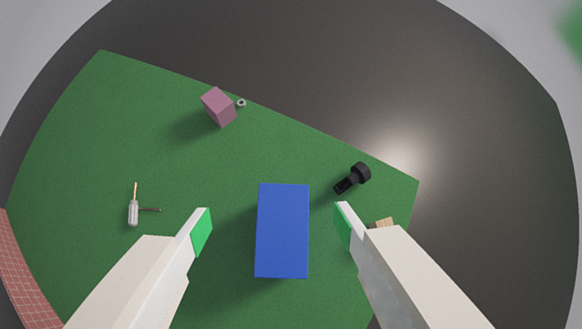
What's the lateral misalignment of the bolt relative to the jaws? I need it in meters.
Probably 0.138 m right.
What's the lateral misalignment of the screwdriver at pixel column 133, row 211 relative to the jaws? I need it in meters.
Probably 0.267 m left.
What's the lateral misalignment of the nut relative to the jaws? I need it in meters.
Probably 0.070 m left.
